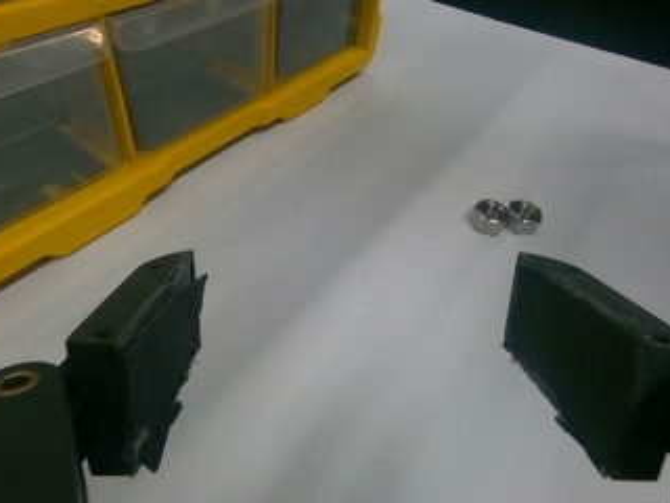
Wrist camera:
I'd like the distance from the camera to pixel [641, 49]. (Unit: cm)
106.3 cm
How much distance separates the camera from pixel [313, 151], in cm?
33.4 cm
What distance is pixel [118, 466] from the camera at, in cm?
6.8 cm
